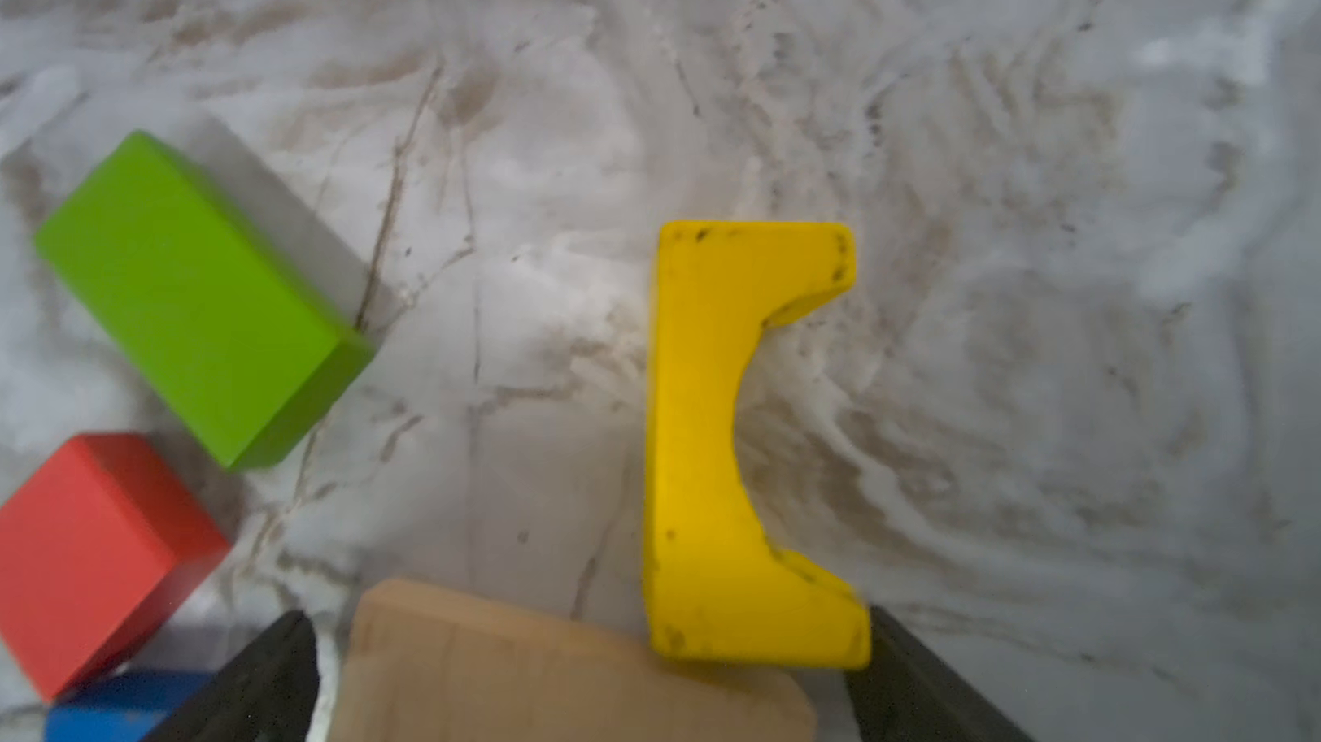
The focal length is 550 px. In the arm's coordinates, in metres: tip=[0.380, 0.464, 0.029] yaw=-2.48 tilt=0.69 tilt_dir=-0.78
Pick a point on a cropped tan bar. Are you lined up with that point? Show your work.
Cropped tan bar: pixel (568, 713)
Where the gripper would land if lowered straight down: (577, 637)
Error right in the image ≈ -0.001 m
Error up in the image ≈ -0.009 m
Image right, in the arm's axes = (cos(yaw), sin(yaw)) = (cos(-2.48), sin(-2.48)) = (-0.789, -0.614)
Image up, in the arm's axes = (-sin(yaw), cos(yaw)) = (0.614, -0.789)
Move = error right × image right + error up × image up = -0.001 × (-0.789, -0.614) + (-0.009) × (0.614, -0.789) = (-0.005, 0.008) m
New position = tip + move = (0.380, 0.464) + (-0.005, 0.008) = (0.375, 0.472) m
Distance to move = √((-0.005)² + 0.008²) = 0.009 m
Lined up (within 0.02 m)? 0.009 < 0.02, so yes
